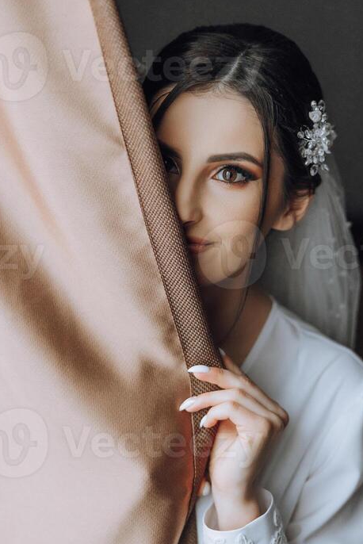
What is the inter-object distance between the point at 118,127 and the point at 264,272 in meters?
0.64

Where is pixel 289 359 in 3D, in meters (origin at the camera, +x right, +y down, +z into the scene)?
(0.17, 0.14, 1.07)

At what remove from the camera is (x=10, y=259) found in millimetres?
647

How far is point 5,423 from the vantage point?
0.66 m

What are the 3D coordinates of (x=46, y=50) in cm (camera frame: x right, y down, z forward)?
(-13, -21, 64)

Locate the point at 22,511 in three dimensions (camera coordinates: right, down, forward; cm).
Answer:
(-16, 24, 67)

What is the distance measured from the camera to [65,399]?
655 millimetres

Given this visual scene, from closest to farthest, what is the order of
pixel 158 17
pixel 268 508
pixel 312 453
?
1. pixel 268 508
2. pixel 312 453
3. pixel 158 17

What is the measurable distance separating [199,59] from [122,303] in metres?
0.43

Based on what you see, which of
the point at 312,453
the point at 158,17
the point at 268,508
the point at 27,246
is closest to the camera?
the point at 27,246

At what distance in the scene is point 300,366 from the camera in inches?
42.0

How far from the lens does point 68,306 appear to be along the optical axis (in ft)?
2.19

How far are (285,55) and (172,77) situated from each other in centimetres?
17

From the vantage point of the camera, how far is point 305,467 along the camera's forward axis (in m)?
0.97

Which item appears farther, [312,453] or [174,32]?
[174,32]

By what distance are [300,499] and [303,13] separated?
89 cm

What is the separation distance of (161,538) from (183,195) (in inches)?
16.1

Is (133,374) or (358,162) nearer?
(133,374)

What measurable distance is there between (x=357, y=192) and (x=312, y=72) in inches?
17.3

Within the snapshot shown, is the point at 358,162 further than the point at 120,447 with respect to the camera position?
Yes

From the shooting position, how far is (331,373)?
1.05 m

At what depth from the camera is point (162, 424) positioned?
707mm

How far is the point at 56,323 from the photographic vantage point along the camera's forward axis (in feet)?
2.17
